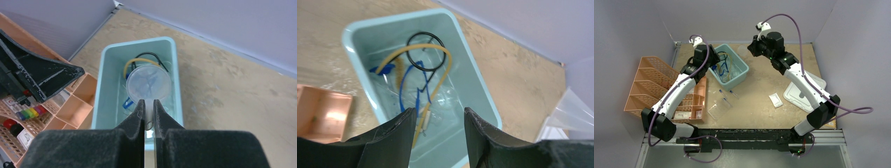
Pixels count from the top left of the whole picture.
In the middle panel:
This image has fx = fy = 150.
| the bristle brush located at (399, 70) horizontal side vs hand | left |
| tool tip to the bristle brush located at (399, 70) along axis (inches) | 8.0 |
